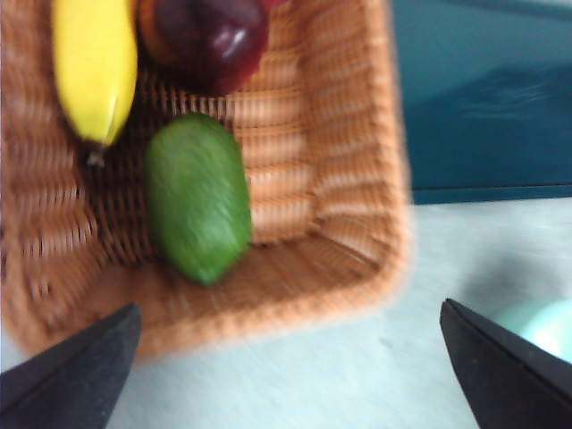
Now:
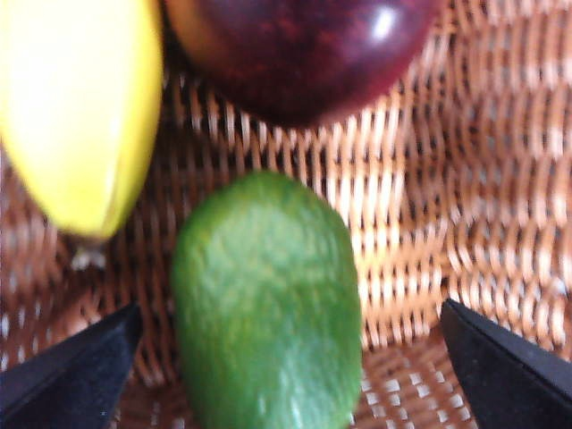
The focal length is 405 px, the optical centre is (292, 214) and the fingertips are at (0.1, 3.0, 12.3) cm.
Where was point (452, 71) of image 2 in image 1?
[302, 78]
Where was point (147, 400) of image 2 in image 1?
[127, 273]
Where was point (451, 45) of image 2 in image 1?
[300, 62]
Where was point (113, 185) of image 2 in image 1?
[112, 114]
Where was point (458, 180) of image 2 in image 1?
[310, 139]
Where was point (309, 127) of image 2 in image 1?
[220, 103]
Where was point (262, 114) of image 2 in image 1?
[189, 88]
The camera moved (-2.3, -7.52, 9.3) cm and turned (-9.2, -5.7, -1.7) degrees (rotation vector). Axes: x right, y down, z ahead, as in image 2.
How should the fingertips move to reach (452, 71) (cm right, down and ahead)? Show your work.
Same point in image 1: (302, 78)
Lens distortion: small
With the camera's turn undone = (302, 78) rotated by (9.2, 5.7, 1.7) degrees = (350, 0)
Shift in x = 350 - 452 = -102 px
Pixels from centre = 350 - 292 = 58 px
Depth = (focal length * move right - pixels from centre * move ahead) / shift = (405 * (-2.3) - 58 * 9.3) / (-102) = (-931.5 - 539.4) / (-102) = -1470.9 / (-102) = 14.4 cm
Right of the camera = (x - centre x) * depth / focal length = (452 - 292) * 14.4 / 405 = 5.7 cm
Down from the camera = (y - centre y) * depth / focal length = (71 - 214) * 14.4 / 405 = -5.1 cm
From the fingertips = (right, down, depth) - fingertips = (5.7, -5.1, 14.4) - (0.1, 3.0, 12.3) = (5.6, -8.1, 2.1) cm
Would the fingertips close on that exact spot? no
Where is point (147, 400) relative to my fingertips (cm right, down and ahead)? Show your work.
Same point in image 1: (127, 273)
Lens distortion: small
With the camera's turn undone = (127, 273) rotated by (9.2, 5.7, 1.7) degrees = (173, 203)
Shift in y = 203 - 400 = -197 px
Pixels from centre = 203 - 214 = -11 px
Depth = (focal length * move down - pixels from centre * move ahead) / shift = (405 * (-7.52) - (-11) * 9.3) / (-197) = (-3045.6 - (-102.3)) / (-197) = -2943.3 / (-197) = 14.9 cm
Right of the camera = (x - centre x) * depth / focal length = (147 - 292) * 14.9 / 405 = -5.3 cm
Down from the camera = (y - centre y) * depth / focal length = (400 - 214) * 14.9 / 405 = 6.8 cm
From the fingertips = (right, down, depth) - fingertips = (-5.3, 6.8, 14.9) - (0.1, 3.0, 12.3) = (-5.4, 3.8, 2.6) cm
Would the fingertips close on that exact spot? no
